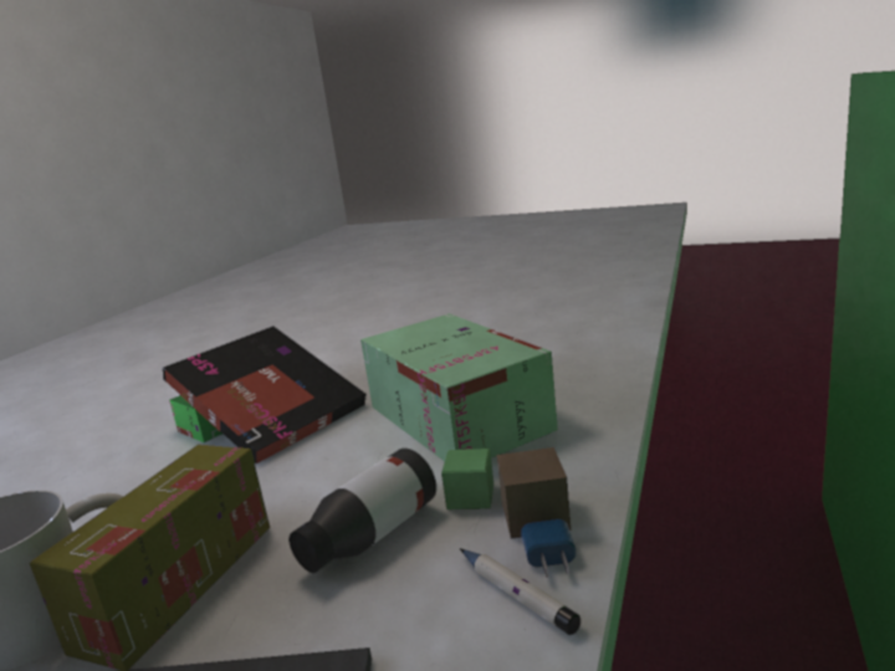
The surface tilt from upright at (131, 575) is 0°.
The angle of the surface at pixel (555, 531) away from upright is 89°.
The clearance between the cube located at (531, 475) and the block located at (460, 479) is 0.008 m.
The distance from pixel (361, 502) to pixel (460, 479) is 0.077 m.
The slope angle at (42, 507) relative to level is 89°.
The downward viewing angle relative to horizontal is 18°.
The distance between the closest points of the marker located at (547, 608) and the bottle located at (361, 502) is 0.049 m.
